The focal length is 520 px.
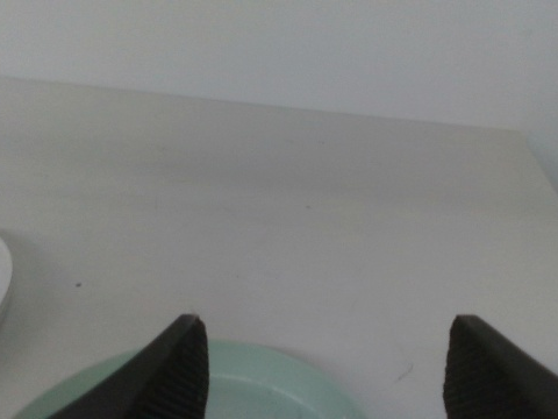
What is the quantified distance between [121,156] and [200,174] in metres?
0.08

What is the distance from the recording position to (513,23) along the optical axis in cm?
55.4

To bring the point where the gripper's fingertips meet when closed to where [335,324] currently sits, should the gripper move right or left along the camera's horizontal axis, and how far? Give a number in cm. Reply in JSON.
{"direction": "right", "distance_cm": 2.4}

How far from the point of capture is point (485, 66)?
0.58 meters

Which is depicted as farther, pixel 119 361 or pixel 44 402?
pixel 119 361

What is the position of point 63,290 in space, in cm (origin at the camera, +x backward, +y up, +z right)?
(-34.8, -5.2, -13.9)

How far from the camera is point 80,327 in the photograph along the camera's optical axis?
1.057 ft

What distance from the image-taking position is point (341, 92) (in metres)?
0.62

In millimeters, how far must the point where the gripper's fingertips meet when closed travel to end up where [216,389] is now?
180

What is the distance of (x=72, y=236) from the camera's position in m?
0.40

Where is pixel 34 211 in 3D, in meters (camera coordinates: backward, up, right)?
(-0.420, -0.001, -0.190)

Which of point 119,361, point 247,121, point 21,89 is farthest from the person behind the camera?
point 21,89

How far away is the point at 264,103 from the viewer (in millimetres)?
635

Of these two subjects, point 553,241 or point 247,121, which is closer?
point 553,241

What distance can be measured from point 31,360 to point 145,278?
0.278 ft

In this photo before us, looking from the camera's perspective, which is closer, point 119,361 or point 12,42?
point 119,361

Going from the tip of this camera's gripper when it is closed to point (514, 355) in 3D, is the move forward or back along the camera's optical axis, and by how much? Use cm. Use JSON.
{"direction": "back", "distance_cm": 2.5}

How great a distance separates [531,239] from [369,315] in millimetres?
176

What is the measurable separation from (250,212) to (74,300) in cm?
15.1

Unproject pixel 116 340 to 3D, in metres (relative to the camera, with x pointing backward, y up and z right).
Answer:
(-0.314, -0.077, -0.095)

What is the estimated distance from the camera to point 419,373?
30.2cm

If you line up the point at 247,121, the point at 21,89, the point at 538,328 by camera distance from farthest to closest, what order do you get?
the point at 21,89 → the point at 247,121 → the point at 538,328

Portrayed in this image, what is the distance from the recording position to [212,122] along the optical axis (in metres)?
0.58

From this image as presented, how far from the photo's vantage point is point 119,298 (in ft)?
1.13

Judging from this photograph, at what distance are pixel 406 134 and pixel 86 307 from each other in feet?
1.26

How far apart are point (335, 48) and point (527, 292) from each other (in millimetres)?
350

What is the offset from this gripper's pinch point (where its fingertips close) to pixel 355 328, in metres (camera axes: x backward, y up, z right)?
(-0.211, -0.044, 0.036)
